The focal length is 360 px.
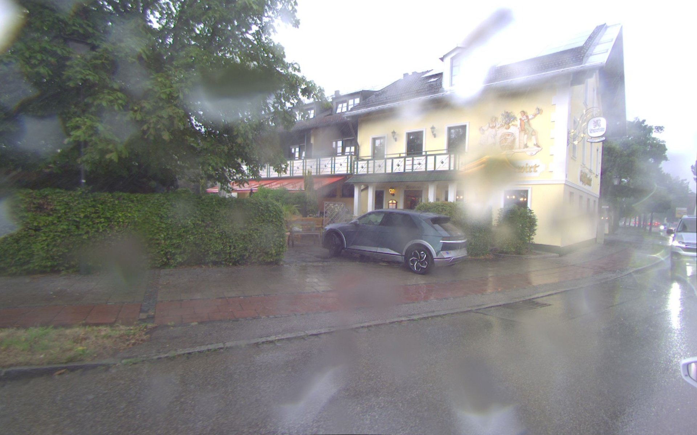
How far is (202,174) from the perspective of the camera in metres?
10.0

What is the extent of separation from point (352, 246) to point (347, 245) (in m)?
0.17

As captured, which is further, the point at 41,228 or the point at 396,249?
the point at 396,249

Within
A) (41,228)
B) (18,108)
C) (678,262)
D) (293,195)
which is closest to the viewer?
(41,228)

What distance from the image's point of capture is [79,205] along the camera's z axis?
23.0ft

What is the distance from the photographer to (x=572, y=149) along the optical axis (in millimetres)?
15774

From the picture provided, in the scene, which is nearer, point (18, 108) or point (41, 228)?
point (41, 228)

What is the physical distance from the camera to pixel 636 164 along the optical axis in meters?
25.6

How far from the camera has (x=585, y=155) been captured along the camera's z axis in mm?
18943

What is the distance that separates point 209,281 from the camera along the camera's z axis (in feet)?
26.8

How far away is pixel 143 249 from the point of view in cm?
771

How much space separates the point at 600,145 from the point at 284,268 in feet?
89.5

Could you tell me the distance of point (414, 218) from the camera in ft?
31.4

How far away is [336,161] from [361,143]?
177 centimetres

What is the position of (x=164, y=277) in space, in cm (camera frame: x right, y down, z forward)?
(-383, 112, 732)

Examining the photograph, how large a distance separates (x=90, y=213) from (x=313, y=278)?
15.2 ft

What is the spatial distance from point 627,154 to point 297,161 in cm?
2315

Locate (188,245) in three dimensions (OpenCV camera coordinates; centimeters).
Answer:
(-367, 55, 809)

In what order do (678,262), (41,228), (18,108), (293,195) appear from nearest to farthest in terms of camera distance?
(41,228)
(18,108)
(678,262)
(293,195)

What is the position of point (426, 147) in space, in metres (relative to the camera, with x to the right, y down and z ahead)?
(3.77, -3.50, 17.89)

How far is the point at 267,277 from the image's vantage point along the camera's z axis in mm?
8793

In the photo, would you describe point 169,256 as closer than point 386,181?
Yes

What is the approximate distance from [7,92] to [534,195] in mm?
16237
